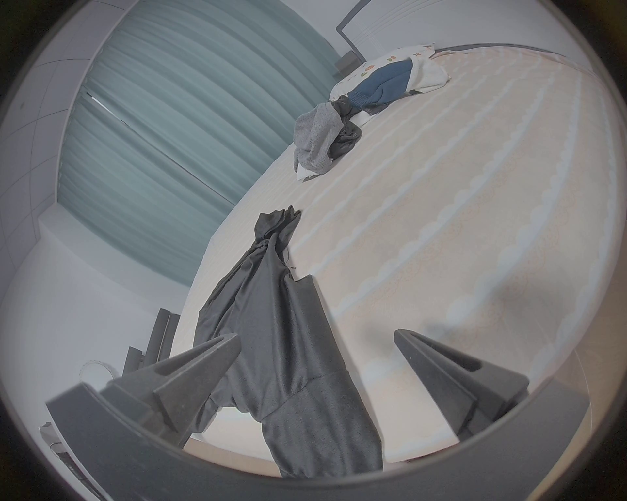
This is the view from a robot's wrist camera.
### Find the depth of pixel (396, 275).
about 15.4 centimetres

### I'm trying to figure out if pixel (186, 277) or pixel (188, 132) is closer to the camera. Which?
pixel (188, 132)

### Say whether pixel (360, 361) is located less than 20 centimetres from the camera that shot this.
yep

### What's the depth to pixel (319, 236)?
about 27.4 centimetres

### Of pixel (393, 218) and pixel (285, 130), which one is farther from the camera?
pixel (285, 130)

